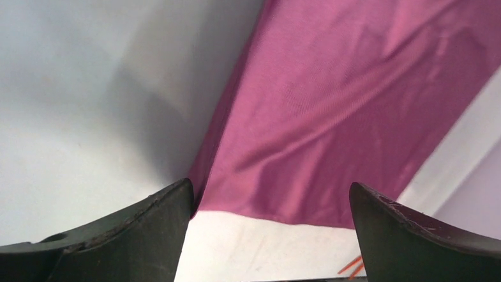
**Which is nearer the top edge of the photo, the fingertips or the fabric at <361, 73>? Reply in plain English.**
The fabric at <361, 73> is nearer the top of the photo than the fingertips.

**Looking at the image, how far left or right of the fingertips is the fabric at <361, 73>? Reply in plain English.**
Seen from the wrist camera, the fabric at <361, 73> is offset from the fingertips by 8.3cm right.

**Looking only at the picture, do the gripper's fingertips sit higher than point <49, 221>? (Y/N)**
Y.

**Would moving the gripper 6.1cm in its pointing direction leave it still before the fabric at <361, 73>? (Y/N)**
Y.

